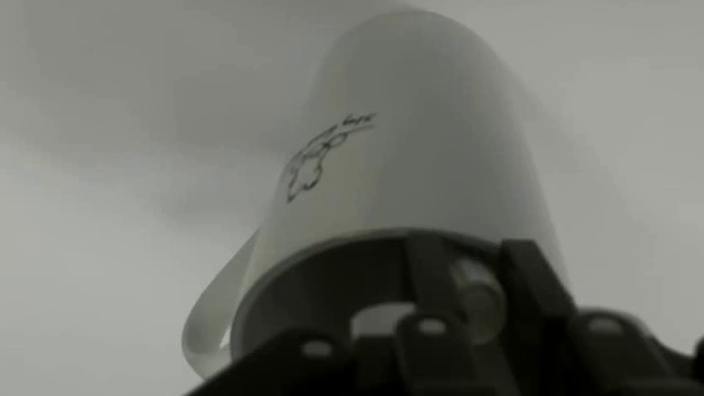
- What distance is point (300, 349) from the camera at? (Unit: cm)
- 12 centimeters
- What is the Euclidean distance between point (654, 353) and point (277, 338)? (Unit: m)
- 0.06 meters
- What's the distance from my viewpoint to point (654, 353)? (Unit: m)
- 0.12 meters
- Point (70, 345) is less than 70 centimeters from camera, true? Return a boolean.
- true
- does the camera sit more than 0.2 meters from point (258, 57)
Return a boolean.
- true
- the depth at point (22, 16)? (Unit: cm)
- 29 centimeters
